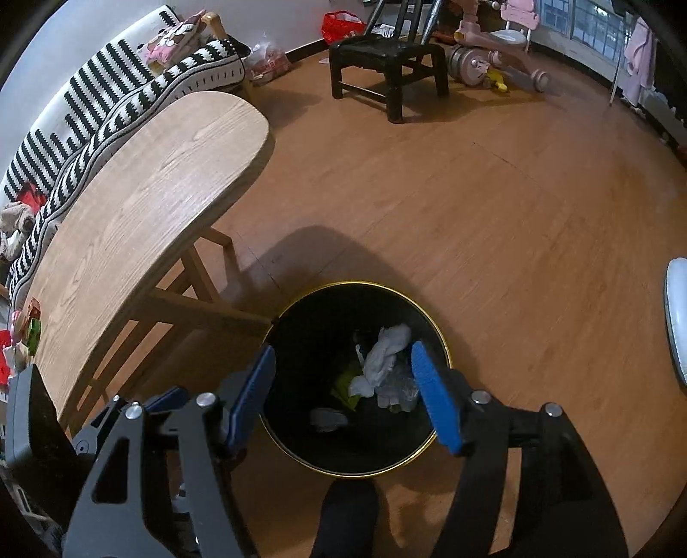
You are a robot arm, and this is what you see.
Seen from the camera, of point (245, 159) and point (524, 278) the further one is point (524, 278).
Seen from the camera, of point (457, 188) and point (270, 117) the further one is point (270, 117).
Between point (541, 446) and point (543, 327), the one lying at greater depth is point (543, 327).
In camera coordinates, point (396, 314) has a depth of 35.8 centimetres.
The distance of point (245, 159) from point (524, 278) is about 61.9 centimetres.
